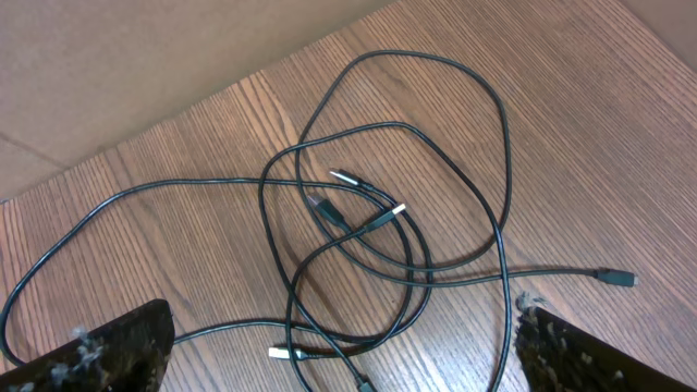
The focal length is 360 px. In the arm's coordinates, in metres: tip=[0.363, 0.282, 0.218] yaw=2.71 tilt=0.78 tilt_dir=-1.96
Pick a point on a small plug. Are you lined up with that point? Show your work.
Small plug: at (621, 278)
Where the gripper would land if it went straight down: (357, 316)
Gap right in the picture ≈ 0.227 m
Gap up in the picture ≈ 0.032 m
Picture right, in the arm's axes = (cos(yaw), sin(yaw)) = (cos(2.71), sin(2.71)) = (-0.908, 0.418)
Picture up, in the arm's axes = (-sin(yaw), cos(yaw)) = (-0.418, -0.908)
Move = gap right × picture right + gap up × picture up = 0.227 × (-0.908, 0.418) + 0.032 × (-0.418, -0.908) = (-0.219, 0.066) m
Target = tip + move = (0.363, 0.282) + (-0.219, 0.066) = (0.144, 0.348) m
Distance to move = √((-0.219)² + 0.066²) = 0.229 m
Lined up (within 0.02 m)? 0.229 ≥ 0.02, so no
